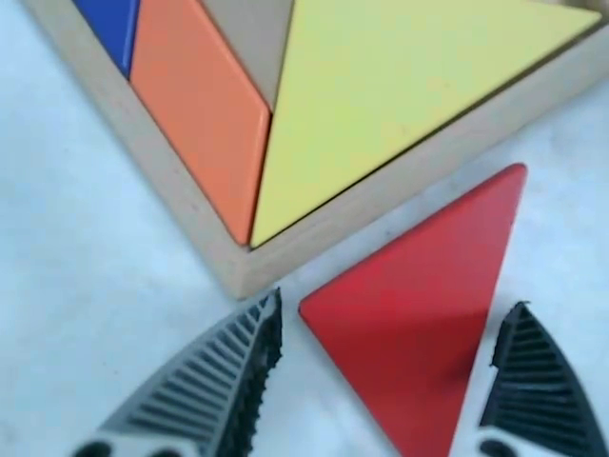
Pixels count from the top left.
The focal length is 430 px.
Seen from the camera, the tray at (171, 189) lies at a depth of 12.0 cm.
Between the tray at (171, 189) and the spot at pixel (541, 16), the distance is 10.3 cm.
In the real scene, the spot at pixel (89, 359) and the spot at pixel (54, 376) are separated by 1.4 cm, point to point.
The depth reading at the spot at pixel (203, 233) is 12.0 cm.
